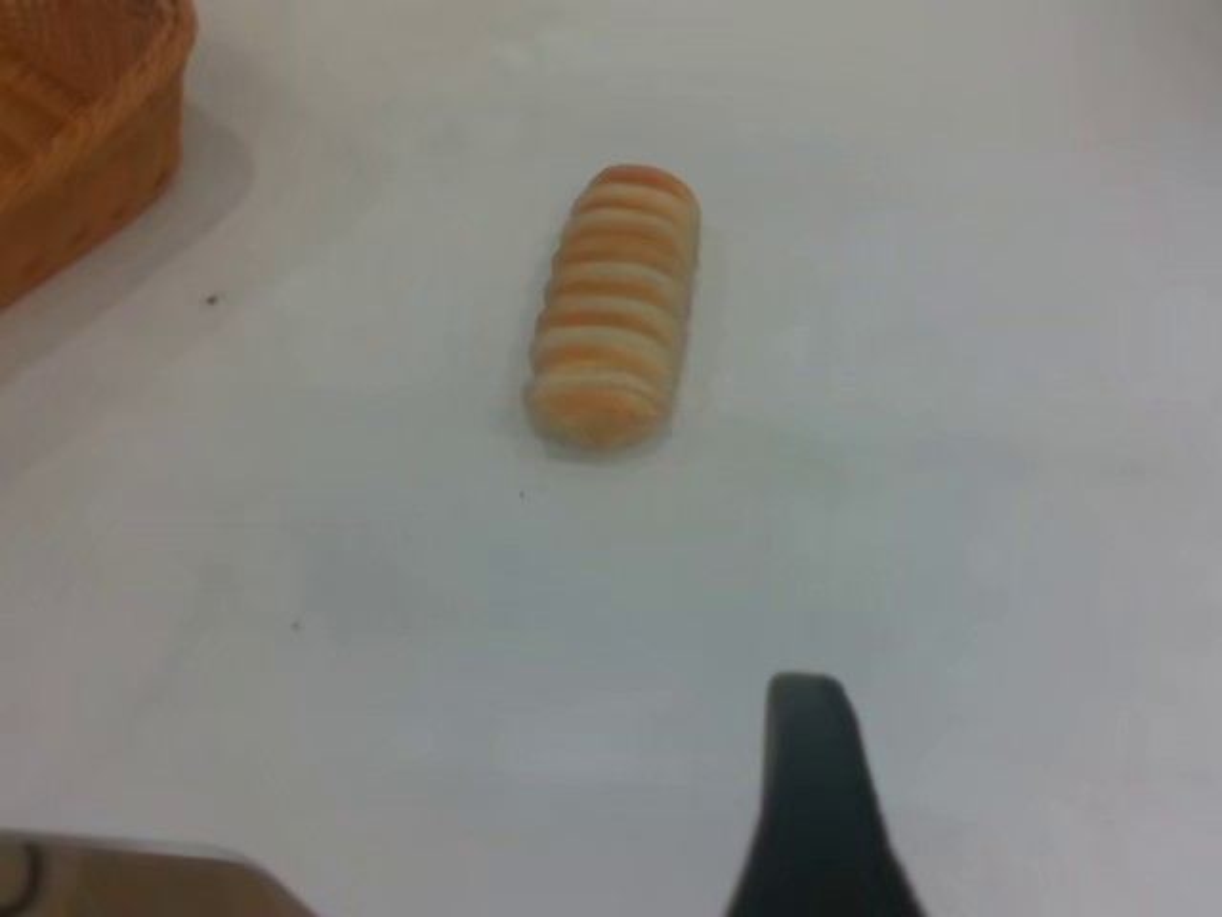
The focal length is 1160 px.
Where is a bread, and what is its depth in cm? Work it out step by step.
Position in the image: (615, 306)
Edge pixels: (589, 453), (641, 167)
Span in the image = √((641 - 589)² + (453 - 167)²) = 291 px
True span ≈ 13.5 cm
Distance = focal length · true span / span in the image = 1160 · 13.5 / 291 = 53.8 cm
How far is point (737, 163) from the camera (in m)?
0.594
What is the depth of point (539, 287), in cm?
55.2
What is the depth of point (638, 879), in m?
0.409
